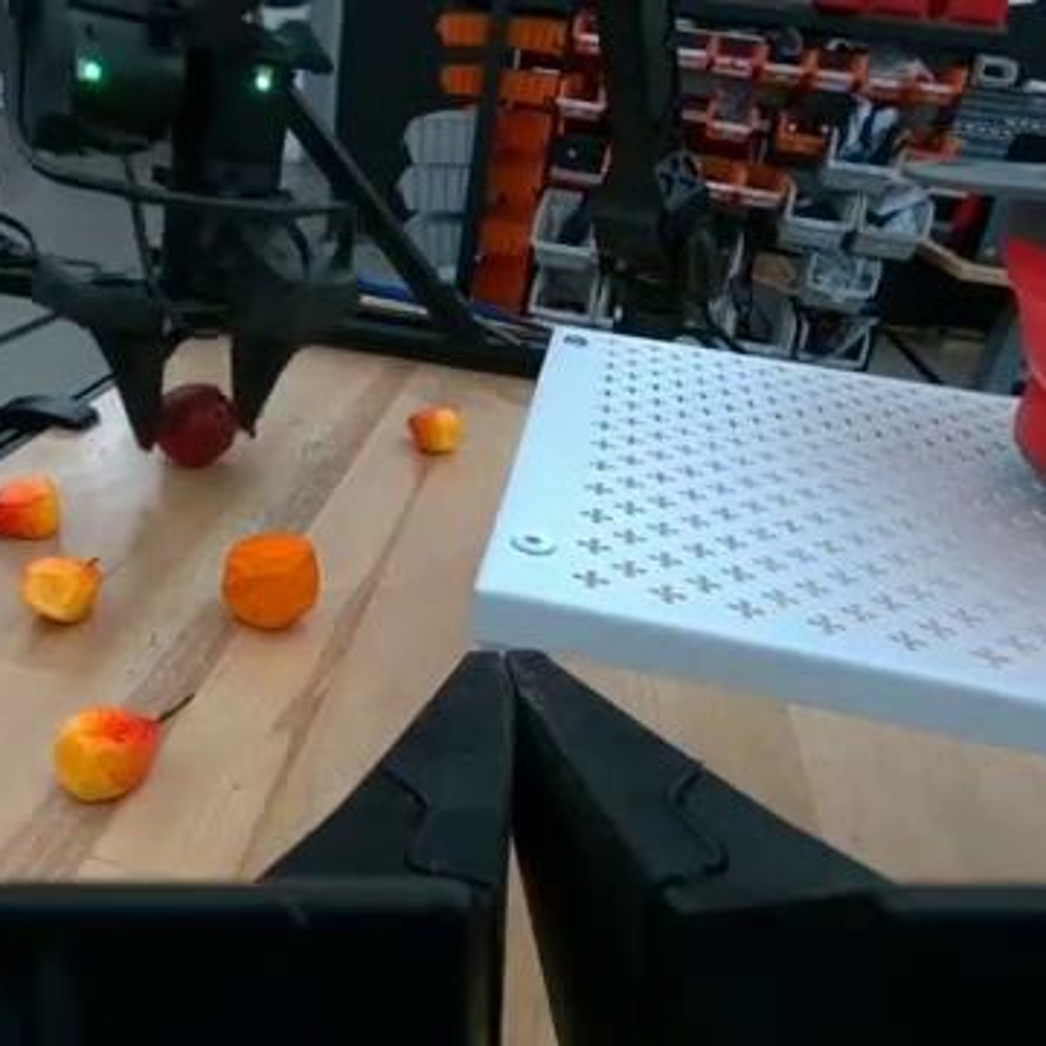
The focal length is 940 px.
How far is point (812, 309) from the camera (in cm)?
239.1
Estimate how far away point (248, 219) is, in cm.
45.8
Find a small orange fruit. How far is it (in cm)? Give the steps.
Pixel: (271, 568)
Edges: (222, 581), (318, 581)
Size in pixels = 318 - 222 = 96 px
Actual size ≈ 4.0 cm
Distance = focal length × actual size / size in pixels = 940 × 4.0 / 96 = 39.2 cm
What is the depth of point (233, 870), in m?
0.290
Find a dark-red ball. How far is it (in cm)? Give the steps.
Pixel: (201, 411)
Edges: (197, 384), (197, 466)
Size in pixels = 466 - 384 = 82 px
Actual size ≈ 4.6 cm
Distance = focal length × actual size / size in pixels = 940 × 4.6 / 82 = 52.7 cm
